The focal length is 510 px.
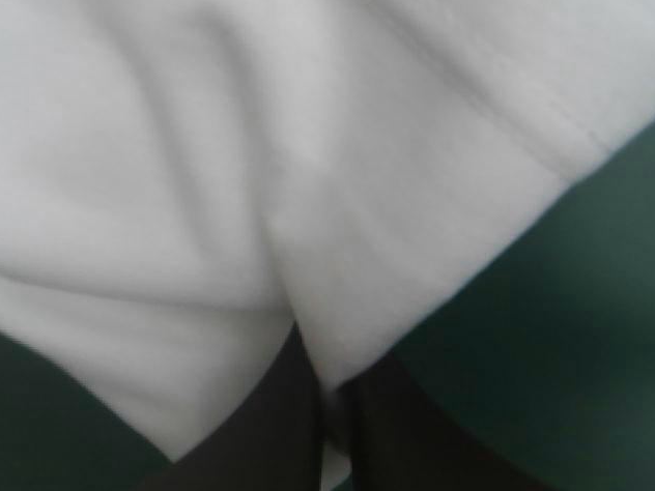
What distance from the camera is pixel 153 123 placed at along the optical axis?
0.133m

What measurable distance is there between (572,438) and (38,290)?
0.142 m

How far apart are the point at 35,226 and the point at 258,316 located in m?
0.064

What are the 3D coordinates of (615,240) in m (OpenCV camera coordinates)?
(0.064, -0.001, 0.114)

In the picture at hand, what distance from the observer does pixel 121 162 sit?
136 mm

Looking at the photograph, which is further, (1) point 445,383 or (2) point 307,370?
(1) point 445,383

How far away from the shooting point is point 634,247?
0.114 meters

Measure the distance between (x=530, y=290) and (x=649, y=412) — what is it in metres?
0.038

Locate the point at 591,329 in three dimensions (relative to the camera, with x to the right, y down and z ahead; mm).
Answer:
(60, 19, 119)

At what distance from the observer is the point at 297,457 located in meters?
0.070

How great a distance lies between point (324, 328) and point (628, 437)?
76 millimetres

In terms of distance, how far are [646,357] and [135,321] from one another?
12.5 centimetres

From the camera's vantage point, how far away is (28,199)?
0.449ft

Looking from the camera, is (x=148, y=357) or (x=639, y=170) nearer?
(x=639, y=170)

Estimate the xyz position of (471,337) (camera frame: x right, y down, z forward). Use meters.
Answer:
(0.035, 0.022, 0.127)

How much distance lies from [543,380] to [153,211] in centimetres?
10.6

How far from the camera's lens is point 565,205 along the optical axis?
116 millimetres

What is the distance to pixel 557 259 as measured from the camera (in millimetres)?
118

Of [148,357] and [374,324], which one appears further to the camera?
[148,357]

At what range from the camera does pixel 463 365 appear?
0.422 feet

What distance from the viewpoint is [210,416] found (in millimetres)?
142
